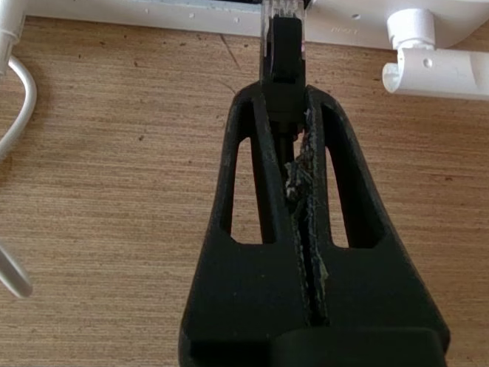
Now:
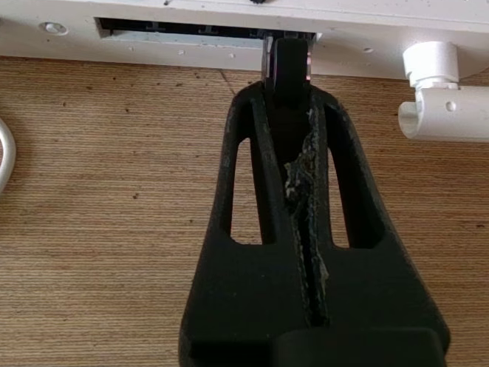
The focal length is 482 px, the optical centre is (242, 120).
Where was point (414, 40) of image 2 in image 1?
[396, 7]
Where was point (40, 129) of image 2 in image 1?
[58, 76]
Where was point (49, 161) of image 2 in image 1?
[64, 105]
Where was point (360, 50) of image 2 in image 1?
[348, 17]
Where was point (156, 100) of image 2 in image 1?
[167, 59]
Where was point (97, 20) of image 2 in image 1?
out of view
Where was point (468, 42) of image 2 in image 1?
[443, 10]
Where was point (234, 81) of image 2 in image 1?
[232, 44]
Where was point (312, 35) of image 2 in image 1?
[307, 1]
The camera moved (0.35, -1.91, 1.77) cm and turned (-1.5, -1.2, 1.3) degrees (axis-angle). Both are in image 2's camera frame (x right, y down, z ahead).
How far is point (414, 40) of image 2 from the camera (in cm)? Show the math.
Match in image 1: (396, 7)
Lens distortion: small
Corrected for the turn = (396, 7) rotated by (1.5, 1.2, -1.3) degrees = (405, -11)
Parallax in y = -11 - 40 = -51 px
Pixels from centre = -11 - 120 = -131 px
Depth = (focal length * move down - pixels from centre * move ahead) / parallax = (482 * (-1.91) - (-131) * 1.77) / (-51) = (-920.62 - (-231.87)) / (-51) = -688.75 / (-51) = 13.5 cm
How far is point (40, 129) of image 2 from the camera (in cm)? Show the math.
Match in image 1: (58, 76)
Lens distortion: small
Corrected for the turn = (58, 76) rotated by (1.5, 1.2, -1.3) degrees = (68, 68)
Parallax in y = 68 - 129 = -61 px
Pixels from centre = 68 - 120 = -52 px
Depth = (focal length * move down - pixels from centre * move ahead) / parallax = (482 * (-1.91) - (-52) * 1.77) / (-61) = (-920.62 - (-92.04)) / (-61) = -828.58 / (-61) = 13.6 cm
